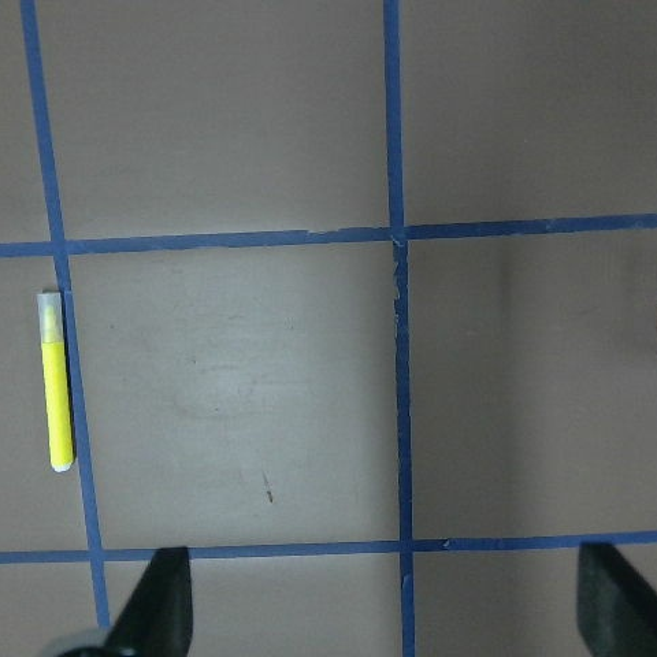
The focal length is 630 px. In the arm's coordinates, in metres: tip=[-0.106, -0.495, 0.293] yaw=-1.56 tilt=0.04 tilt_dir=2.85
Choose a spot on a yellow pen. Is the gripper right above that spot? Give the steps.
Yellow pen: pixel (60, 445)
Where the gripper would land: (355, 346)
Gap right in the picture: about -0.219 m
Gap up in the picture: about -0.068 m
Picture right, in the arm's axes = (cos(yaw), sin(yaw)) = (cos(-1.56), sin(-1.56)) = (0.011, -1.000)
Picture up, in the arm's axes = (-sin(yaw), cos(yaw)) = (1.000, 0.011)
Move = gap right * picture right + gap up * picture up = -0.219 * (0.011, -1.000) + (-0.068) * (1.000, 0.011) = (-0.070, 0.218) m
Target = tip + move = (-0.106, -0.495) + (-0.070, 0.218) = (-0.176, -0.277) m
Length of the move = sqrt((-0.070)^2 + 0.218^2) = 0.229 m
Lined up (within 0.02 m)? 0.229 >= 0.02, so no
